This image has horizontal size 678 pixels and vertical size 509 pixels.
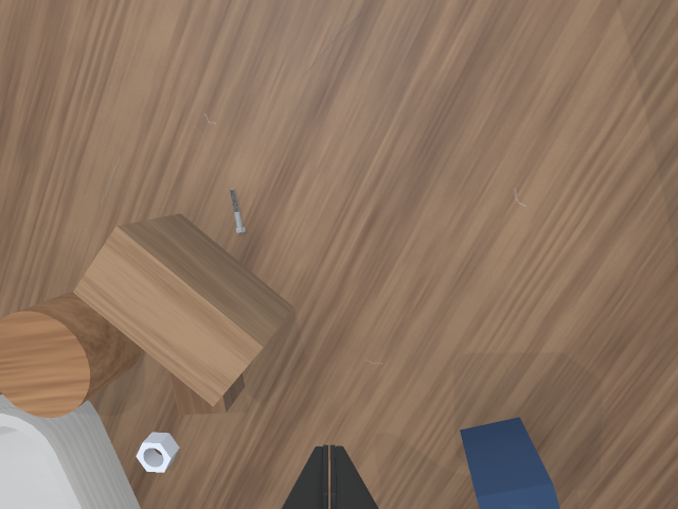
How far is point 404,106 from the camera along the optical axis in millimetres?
196

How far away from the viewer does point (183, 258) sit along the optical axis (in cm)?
18.7

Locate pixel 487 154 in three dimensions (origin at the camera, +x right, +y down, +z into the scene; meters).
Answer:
(0.070, -0.047, 0.195)

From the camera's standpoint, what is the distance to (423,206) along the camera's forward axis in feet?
0.670

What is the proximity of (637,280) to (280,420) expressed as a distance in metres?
0.199

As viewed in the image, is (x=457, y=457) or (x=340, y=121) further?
(x=457, y=457)

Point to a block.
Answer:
[183, 301]

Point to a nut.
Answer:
(153, 456)

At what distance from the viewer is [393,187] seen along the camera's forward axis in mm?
204

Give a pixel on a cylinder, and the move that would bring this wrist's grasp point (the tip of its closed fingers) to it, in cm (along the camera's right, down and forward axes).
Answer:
[60, 355], offset (-13.0, -2.1, 5.9)

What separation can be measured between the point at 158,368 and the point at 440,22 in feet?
0.772

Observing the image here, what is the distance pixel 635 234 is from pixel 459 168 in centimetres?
8.7

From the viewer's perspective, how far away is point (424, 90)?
0.636 ft

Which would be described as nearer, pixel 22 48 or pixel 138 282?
pixel 138 282

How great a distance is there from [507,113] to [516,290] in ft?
0.277

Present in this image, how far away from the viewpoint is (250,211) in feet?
0.711

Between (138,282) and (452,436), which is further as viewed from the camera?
(452,436)

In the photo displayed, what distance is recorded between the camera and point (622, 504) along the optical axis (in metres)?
0.220

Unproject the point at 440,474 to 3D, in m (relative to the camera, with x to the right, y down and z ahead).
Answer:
(0.056, 0.123, 0.231)

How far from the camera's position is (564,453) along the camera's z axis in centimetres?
21.9

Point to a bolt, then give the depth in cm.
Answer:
[236,213], 21.4 cm
